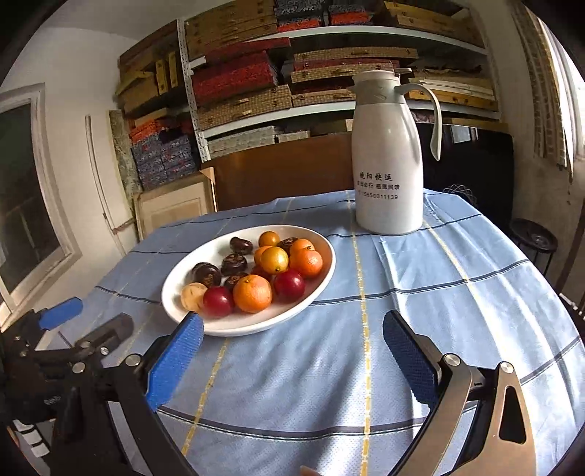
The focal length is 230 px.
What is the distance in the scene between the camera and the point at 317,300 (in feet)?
0.917

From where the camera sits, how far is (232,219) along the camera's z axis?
1.929 feet

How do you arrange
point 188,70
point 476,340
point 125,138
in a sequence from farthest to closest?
point 125,138, point 188,70, point 476,340

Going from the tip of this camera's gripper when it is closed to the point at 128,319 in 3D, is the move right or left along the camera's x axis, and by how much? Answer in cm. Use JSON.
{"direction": "left", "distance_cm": 12.3}

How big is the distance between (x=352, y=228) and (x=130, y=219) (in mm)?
1527

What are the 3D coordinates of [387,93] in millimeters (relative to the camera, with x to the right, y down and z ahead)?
(153, -255, 281)

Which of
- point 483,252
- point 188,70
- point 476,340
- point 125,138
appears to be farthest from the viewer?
point 125,138

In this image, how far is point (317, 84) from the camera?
0.941 meters

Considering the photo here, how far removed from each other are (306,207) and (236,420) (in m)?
0.495

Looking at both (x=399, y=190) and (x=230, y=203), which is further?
(x=230, y=203)

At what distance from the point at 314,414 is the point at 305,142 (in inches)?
45.49

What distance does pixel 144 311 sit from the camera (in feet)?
1.008

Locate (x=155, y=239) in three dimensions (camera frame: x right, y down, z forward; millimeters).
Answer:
(-416, -29, 584)

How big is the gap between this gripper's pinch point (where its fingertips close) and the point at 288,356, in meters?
0.111

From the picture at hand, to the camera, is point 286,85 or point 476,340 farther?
point 286,85

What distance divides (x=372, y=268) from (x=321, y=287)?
0.110m

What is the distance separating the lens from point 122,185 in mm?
1171

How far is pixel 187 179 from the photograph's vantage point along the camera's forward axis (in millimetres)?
1183

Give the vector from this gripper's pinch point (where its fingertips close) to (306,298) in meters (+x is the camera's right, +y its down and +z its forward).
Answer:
(0.012, 0.015, 0.102)

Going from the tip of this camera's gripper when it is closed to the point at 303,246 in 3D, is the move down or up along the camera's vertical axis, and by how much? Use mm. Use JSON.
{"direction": "up", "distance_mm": 41}

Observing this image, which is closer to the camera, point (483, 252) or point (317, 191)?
point (483, 252)

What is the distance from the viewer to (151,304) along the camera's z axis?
323mm

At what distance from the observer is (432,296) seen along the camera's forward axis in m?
0.239

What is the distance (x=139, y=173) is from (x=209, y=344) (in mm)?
1613

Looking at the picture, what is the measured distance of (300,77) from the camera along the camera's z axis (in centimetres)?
89.8

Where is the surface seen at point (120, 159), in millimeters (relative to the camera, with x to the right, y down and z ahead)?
(-1202, -623, 1123)

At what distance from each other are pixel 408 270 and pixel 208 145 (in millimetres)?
1270
